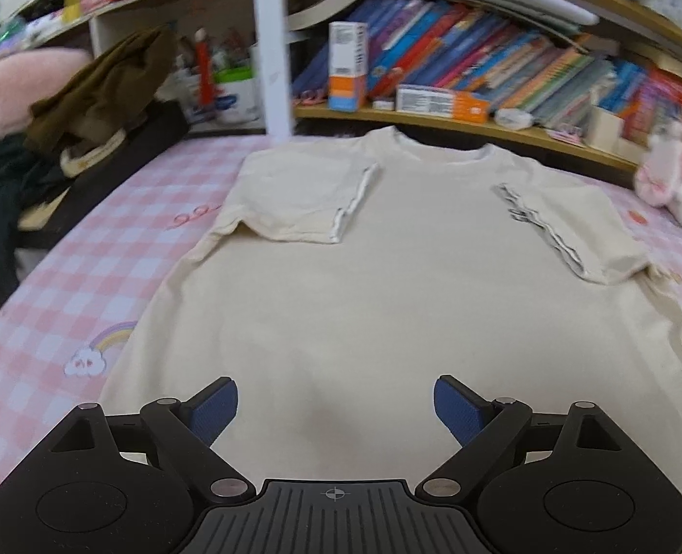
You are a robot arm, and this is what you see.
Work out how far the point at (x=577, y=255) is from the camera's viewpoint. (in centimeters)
30.2
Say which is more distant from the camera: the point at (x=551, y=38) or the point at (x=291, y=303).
point at (x=551, y=38)
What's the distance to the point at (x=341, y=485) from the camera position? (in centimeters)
5.9
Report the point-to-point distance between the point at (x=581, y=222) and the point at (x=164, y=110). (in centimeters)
64.6
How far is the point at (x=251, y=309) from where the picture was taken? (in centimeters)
25.5
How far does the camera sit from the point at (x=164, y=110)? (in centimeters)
52.5
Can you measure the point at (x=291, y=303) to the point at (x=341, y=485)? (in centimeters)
20.5
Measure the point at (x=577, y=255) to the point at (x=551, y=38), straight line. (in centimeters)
42.1
